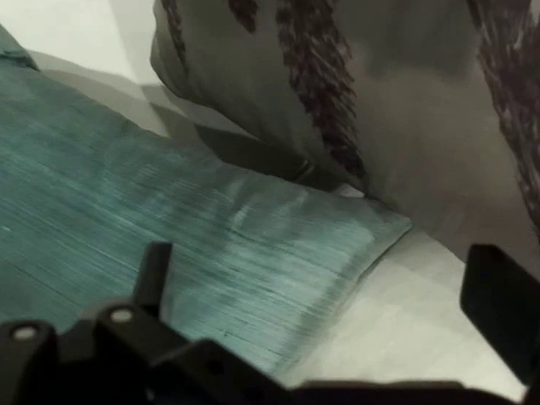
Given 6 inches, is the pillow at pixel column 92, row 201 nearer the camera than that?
No.

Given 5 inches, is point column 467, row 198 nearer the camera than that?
No.

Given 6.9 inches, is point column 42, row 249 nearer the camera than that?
No.

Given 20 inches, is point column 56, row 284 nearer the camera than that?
Yes.

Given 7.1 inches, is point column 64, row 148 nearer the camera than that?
No.

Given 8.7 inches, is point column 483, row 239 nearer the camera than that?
No.

